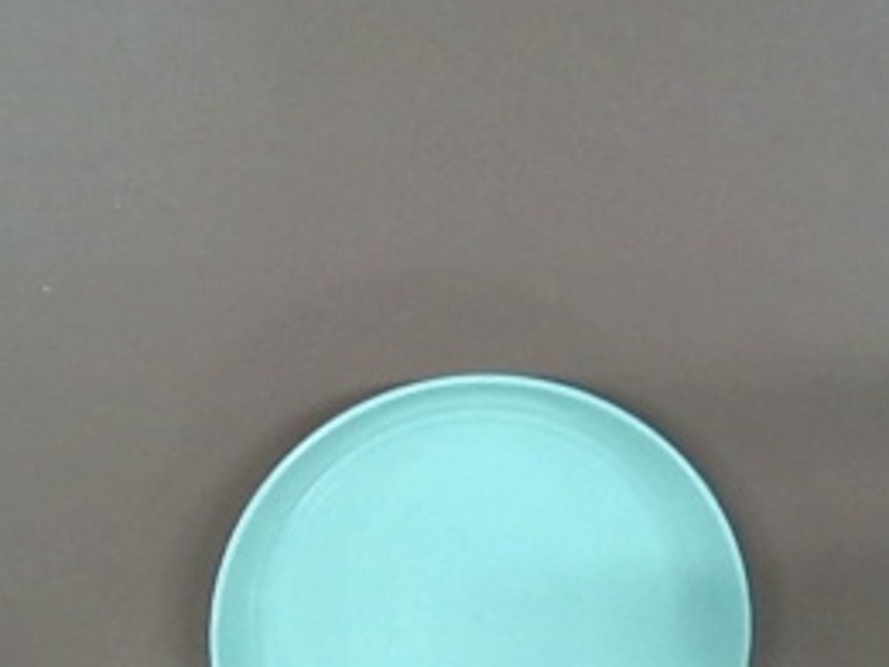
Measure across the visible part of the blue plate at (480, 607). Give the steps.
True size ≈ 19.7 cm
Opposite edges: (213, 632), (747, 632)
Apparent size = 747 − 213 = 534 px
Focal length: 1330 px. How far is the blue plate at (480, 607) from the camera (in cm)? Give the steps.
Distance = focal length × true size / apparent size = 1330 × 19.7 / 534 = 49.1 cm
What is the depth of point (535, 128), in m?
0.479
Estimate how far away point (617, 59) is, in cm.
47.7
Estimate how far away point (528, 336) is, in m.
0.492
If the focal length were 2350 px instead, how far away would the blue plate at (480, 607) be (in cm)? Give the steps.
Distance = focal length × true size / apparent size = 2350 × 19.7 / 534 = 86.7 cm
